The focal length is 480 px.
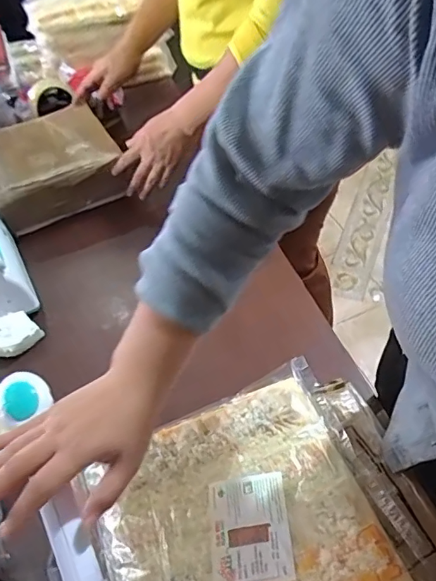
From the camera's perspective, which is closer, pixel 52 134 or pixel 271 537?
pixel 271 537

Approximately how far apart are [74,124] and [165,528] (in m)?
0.863

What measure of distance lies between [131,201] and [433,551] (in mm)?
764

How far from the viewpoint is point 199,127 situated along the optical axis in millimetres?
877

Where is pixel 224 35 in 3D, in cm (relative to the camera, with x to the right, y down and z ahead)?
(1.6, -38.0, 86.7)

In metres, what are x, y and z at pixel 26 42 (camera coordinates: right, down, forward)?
(-0.460, -0.572, 1.381)

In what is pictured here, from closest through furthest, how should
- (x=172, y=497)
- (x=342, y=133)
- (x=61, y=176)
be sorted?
1. (x=342, y=133)
2. (x=172, y=497)
3. (x=61, y=176)

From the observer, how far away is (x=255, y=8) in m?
0.750

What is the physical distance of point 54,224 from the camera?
3.175 feet

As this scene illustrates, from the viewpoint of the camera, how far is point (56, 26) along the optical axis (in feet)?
3.892

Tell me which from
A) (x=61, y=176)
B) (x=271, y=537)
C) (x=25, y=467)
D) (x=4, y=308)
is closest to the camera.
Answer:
(x=25, y=467)

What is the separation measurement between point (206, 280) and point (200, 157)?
0.094 m

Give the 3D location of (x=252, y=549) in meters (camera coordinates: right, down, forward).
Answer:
(0.032, 0.239, 0.402)

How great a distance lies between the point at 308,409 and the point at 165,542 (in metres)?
0.197

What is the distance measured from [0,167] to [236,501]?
0.743 meters

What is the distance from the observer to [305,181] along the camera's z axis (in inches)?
14.24

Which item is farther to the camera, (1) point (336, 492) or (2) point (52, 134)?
(2) point (52, 134)

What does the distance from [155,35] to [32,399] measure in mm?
865

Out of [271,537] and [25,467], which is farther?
[271,537]

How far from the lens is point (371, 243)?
6.300 feet

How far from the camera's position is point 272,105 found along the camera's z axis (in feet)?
1.109

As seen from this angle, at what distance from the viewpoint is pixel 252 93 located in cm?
35.5

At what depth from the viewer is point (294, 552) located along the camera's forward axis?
0.392 m
